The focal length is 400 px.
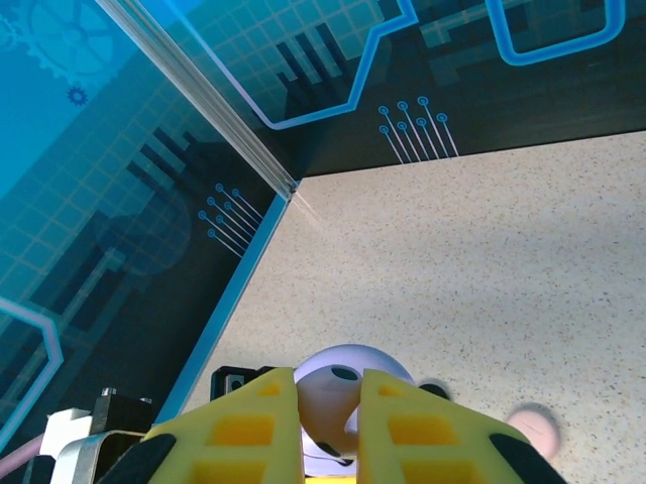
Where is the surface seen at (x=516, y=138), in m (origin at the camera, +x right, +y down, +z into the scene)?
(0.303, -0.170, 0.621)

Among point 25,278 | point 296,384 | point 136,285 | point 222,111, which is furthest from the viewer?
point 222,111

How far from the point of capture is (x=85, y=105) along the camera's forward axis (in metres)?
0.65

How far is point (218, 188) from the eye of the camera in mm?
851

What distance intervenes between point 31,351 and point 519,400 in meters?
0.68

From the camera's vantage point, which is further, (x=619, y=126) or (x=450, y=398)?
(x=619, y=126)

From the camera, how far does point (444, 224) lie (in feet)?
2.05

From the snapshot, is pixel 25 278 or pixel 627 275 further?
pixel 25 278

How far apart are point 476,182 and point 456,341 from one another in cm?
27.4

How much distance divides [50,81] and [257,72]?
33.2cm

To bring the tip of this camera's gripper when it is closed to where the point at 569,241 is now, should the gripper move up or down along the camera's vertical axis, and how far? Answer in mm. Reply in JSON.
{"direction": "up", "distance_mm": 40}

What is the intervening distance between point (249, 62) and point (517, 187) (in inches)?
19.80

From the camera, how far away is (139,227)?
2.374ft

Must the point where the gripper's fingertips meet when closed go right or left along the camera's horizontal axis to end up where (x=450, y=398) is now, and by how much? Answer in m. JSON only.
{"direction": "right", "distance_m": 0.148}

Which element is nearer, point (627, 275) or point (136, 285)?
point (627, 275)

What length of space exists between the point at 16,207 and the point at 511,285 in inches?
28.13

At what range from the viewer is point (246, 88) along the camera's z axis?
0.77 metres

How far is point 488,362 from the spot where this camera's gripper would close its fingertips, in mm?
434

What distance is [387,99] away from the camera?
659 mm

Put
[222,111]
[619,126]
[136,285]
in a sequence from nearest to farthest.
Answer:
[619,126]
[136,285]
[222,111]

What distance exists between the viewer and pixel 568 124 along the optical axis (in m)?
0.57

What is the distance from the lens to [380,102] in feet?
2.19

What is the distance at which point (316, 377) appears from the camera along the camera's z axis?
91 mm

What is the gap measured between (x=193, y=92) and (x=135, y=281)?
0.39 meters

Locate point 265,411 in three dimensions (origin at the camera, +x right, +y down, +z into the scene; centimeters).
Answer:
(-1.1, 3.0, 7.2)

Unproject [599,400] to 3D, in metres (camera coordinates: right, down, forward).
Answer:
(0.273, 0.154, 0.388)

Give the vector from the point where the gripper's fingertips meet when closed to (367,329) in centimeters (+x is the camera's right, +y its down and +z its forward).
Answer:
(6.3, 8.9, 49.5)
